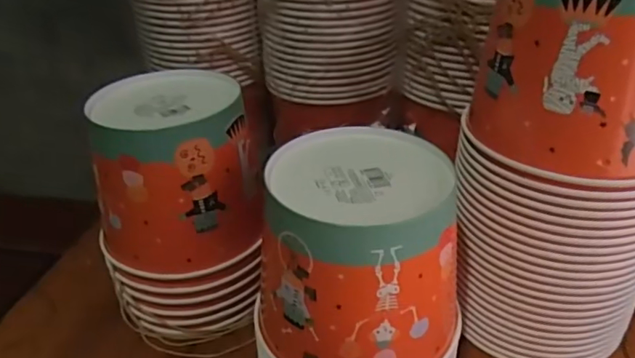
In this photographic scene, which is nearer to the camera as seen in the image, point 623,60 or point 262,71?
point 623,60

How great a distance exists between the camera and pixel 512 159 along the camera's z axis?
1.254 ft

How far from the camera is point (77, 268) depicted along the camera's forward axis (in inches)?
22.29

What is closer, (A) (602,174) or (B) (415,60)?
(A) (602,174)

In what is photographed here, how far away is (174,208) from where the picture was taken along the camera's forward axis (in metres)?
0.43

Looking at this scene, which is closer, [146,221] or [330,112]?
[146,221]

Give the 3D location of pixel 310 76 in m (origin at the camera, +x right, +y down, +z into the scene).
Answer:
(-0.008, -0.114, 0.589)

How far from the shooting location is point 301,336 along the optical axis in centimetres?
36.6

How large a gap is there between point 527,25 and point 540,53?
20mm

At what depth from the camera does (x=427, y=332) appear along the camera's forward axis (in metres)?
0.37

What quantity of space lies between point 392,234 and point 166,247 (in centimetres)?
21.1

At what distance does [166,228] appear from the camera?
441mm

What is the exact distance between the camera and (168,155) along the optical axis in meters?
0.41

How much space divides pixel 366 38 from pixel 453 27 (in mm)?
92

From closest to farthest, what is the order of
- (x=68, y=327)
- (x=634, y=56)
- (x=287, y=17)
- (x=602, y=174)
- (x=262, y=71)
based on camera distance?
(x=634, y=56) < (x=602, y=174) < (x=68, y=327) < (x=287, y=17) < (x=262, y=71)

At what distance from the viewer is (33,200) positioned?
147.3 cm

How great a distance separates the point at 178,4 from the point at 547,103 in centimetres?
40.8

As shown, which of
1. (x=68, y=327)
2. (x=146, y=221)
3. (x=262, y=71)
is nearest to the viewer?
(x=146, y=221)

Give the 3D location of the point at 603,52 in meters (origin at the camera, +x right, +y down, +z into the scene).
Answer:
(0.174, -0.077, 0.324)

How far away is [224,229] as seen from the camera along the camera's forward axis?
459 millimetres

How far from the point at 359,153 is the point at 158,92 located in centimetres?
20.2

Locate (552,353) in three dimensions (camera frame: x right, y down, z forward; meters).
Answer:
(0.195, 0.144, 0.441)

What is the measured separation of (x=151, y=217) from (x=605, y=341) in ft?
1.30
